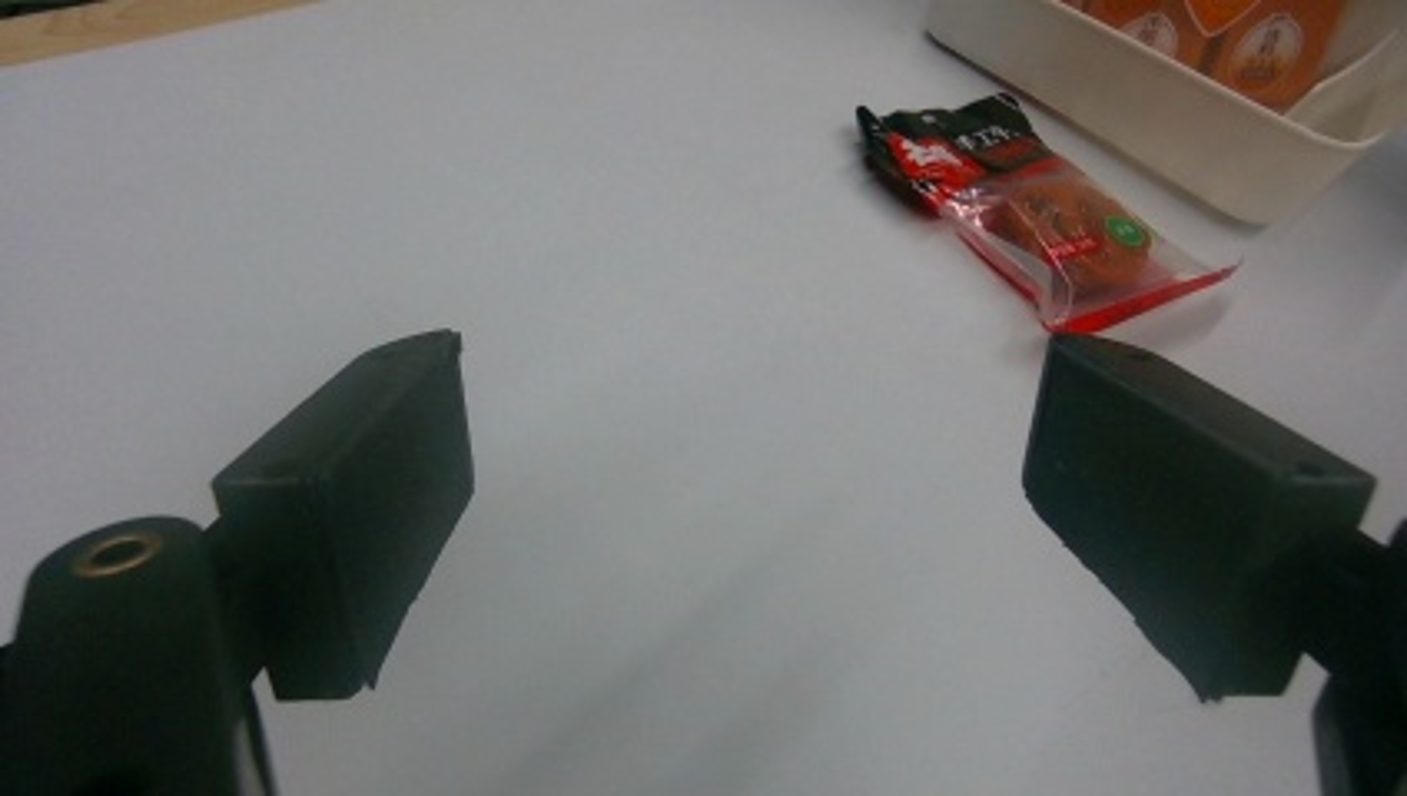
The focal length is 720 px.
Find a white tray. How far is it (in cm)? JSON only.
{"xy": [1252, 157], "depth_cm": 31.8}
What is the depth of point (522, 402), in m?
0.225
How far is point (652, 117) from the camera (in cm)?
32.6
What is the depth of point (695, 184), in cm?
30.3
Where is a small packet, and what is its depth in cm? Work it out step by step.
Pixel: (963, 157)
Endpoints: (897, 113), (1154, 308)
Span in the image = √((1154 - 897)² + (308 - 113)²) = 323 px
Real span ≈ 14.5 cm
Depth = focal length · real span / span in the image = 720 · 14.5 / 323 = 32.3 cm
